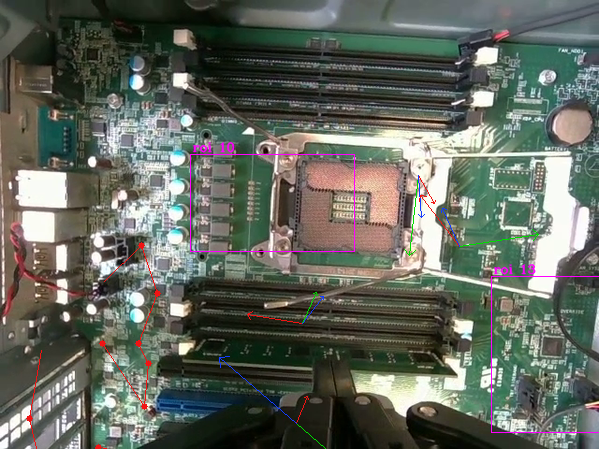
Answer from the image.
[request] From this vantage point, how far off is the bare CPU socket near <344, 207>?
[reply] 20.1 cm
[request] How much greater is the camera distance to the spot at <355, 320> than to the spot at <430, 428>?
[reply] 11.2 cm
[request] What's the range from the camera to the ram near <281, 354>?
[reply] 19.2 cm
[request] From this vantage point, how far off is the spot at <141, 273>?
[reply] 20.7 cm
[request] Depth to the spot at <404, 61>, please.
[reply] 19.1 cm
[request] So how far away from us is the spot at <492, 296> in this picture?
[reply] 20.5 cm
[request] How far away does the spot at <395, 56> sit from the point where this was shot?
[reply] 19.1 cm
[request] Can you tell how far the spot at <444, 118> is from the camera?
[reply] 19.3 cm
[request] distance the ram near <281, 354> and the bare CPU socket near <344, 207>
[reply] 8.5 cm
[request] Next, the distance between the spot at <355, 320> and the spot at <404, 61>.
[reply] 14.2 cm
